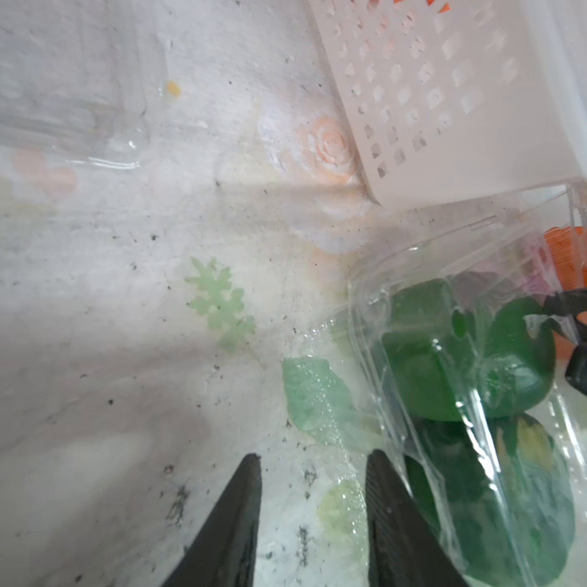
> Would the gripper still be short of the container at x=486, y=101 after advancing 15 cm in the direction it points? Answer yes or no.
no
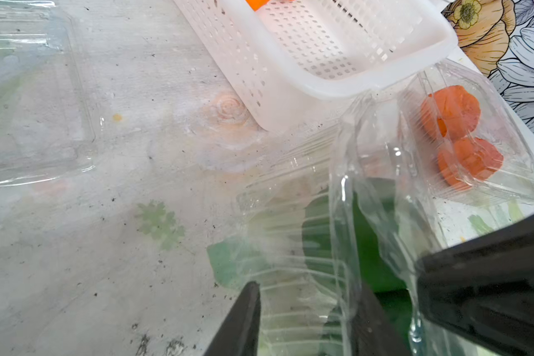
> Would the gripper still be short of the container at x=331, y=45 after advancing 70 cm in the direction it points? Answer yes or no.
no
